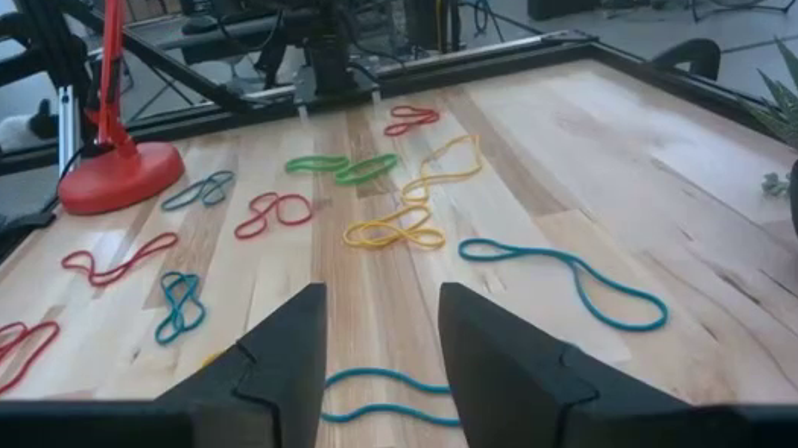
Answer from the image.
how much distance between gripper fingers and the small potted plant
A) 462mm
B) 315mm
B) 315mm
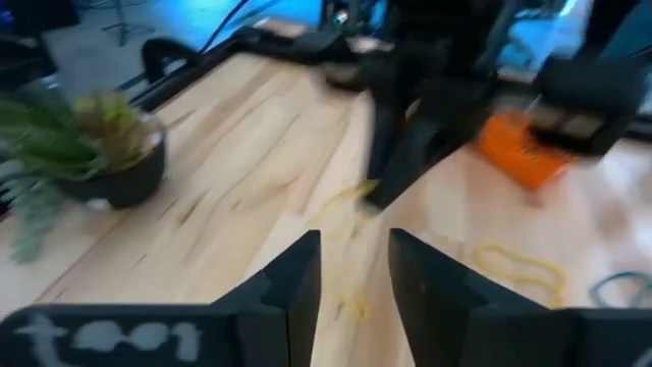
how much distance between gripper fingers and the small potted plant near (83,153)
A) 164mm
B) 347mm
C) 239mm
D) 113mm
C) 239mm
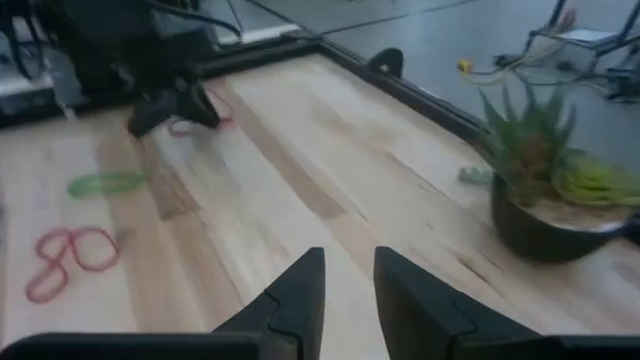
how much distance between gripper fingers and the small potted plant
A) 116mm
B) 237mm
B) 237mm
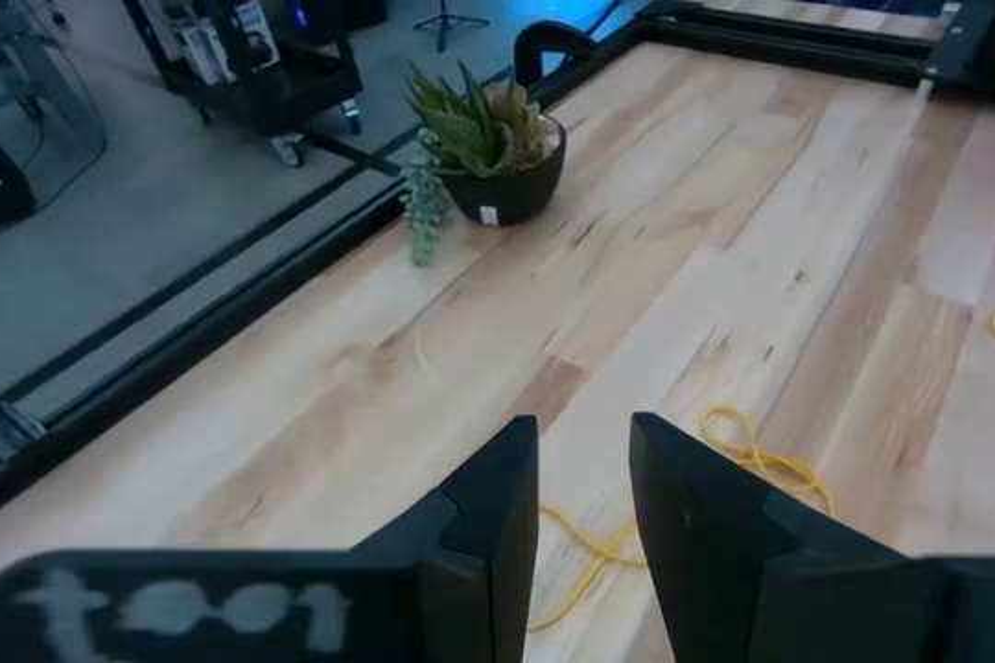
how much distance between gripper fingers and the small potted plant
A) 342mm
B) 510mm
A) 342mm
